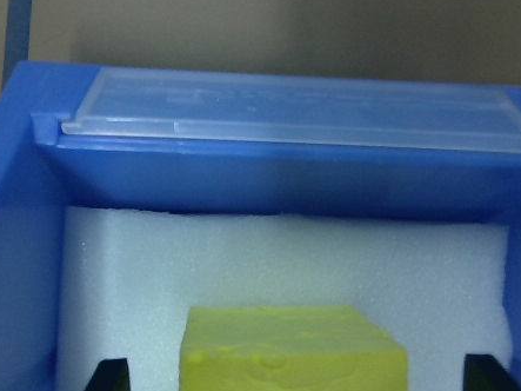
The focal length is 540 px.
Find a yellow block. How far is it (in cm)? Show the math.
Location: (279, 379)
Edges: (180, 380), (406, 380)
Apparent size = 406 - 180 = 226 px
True size ~ 6.3 cm
Depth = focal length * true size / apparent size = 540 * 6.3 / 226 = 15.1 cm
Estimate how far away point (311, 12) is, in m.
0.248
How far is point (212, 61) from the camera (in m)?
0.243
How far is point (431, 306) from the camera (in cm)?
21.5
